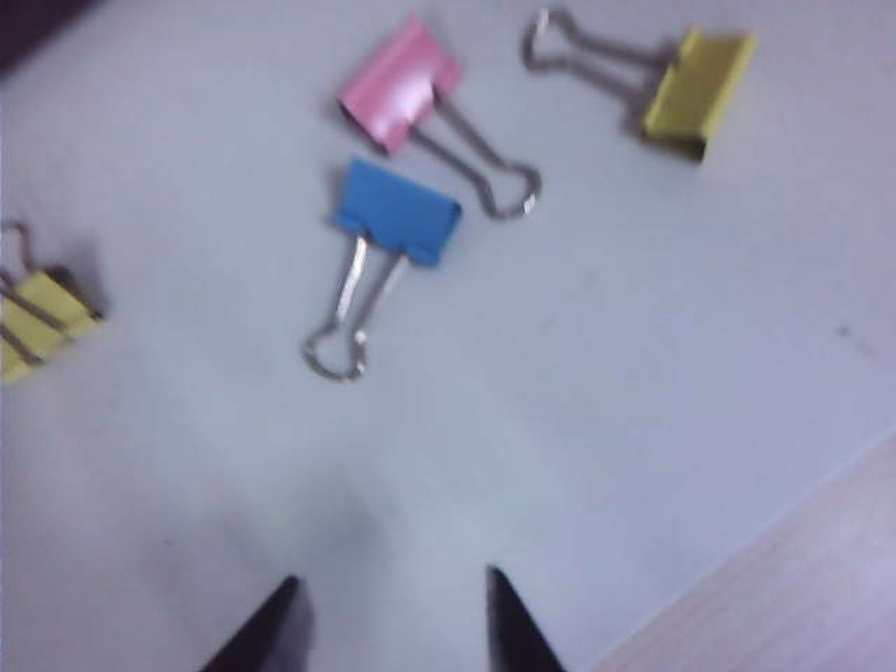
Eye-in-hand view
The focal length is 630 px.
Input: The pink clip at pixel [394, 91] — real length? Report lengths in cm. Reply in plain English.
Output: Maybe 2.6 centimeters.
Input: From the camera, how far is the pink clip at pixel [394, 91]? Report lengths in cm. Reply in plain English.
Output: About 14.4 centimeters from the camera.
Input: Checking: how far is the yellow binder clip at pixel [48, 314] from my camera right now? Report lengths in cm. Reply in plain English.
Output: The yellow binder clip at pixel [48, 314] sits about 14.5 centimeters away.
